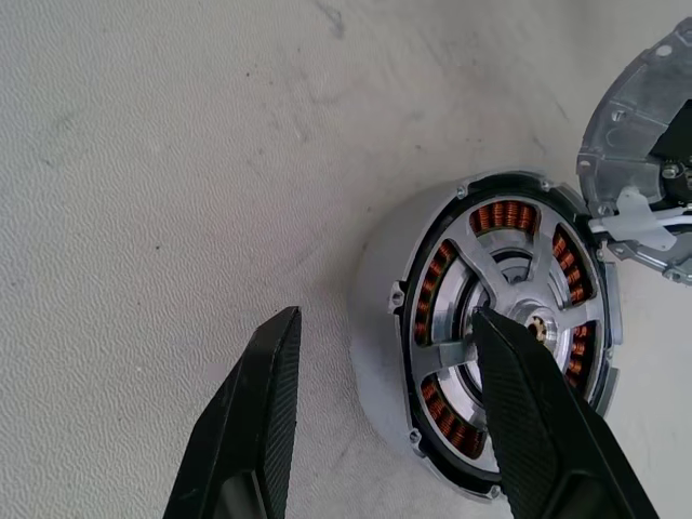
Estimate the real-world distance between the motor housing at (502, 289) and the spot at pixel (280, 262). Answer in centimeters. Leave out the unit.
5.9
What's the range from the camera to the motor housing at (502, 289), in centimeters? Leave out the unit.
11.1
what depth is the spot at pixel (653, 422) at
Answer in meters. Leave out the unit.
0.186
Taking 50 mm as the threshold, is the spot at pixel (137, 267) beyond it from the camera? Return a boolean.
true
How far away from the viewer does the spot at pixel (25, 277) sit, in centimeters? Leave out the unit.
9.3
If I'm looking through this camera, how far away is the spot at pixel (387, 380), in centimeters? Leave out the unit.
10.5
